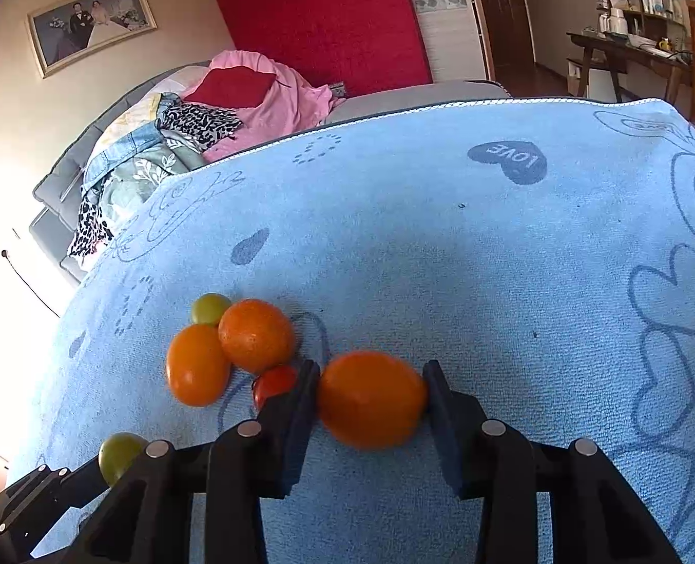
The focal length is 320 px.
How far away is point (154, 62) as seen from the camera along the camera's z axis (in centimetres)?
161.7

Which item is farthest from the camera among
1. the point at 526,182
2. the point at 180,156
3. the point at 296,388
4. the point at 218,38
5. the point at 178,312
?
the point at 218,38

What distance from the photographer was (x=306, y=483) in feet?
0.366

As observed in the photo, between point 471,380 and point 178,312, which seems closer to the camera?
point 471,380

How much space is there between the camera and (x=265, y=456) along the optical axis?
0.072m

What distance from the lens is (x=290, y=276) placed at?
0.198 m

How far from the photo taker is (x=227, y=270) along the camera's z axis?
22.4cm

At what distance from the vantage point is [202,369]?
5.49 inches

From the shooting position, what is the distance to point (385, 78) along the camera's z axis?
7.834 feet

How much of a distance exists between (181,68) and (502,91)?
7.114ft

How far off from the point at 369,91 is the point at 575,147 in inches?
111.00

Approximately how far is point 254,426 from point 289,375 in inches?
1.93

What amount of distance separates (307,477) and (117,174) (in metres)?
1.138

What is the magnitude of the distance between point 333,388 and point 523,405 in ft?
0.244

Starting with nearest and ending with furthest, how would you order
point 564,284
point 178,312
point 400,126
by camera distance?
point 564,284 → point 178,312 → point 400,126

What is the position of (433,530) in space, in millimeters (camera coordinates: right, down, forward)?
(30, 90, 84)

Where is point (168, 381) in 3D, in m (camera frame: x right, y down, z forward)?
(-0.095, 0.052, 0.142)

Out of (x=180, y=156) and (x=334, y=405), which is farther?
(x=180, y=156)

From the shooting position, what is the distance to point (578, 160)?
7.21 inches

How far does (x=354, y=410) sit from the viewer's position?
3.89 inches

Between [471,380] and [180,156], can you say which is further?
[180,156]

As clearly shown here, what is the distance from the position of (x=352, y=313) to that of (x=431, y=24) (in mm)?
3230

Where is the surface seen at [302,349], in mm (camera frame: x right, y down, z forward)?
(-23, 34, 158)
